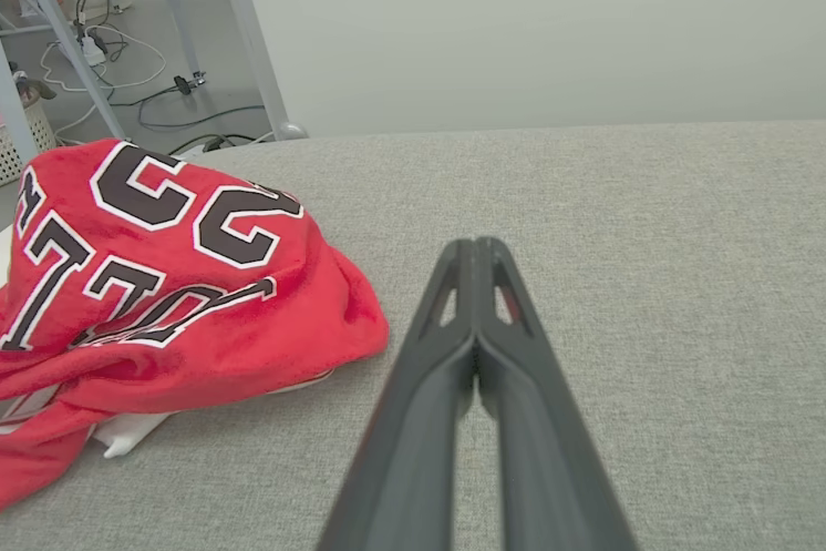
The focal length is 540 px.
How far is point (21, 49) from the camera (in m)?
2.004
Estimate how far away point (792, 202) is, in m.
0.338
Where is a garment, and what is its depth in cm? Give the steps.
Location: (181, 302)
Edges: (59, 149), (169, 412)
Apparent size = √((169 - 59)² + (412 - 149)²) = 285 px
True size ≈ 12.9 cm
Distance = focal length · true size / apparent size = 540 · 12.9 / 285 = 24.4 cm
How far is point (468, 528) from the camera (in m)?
0.206
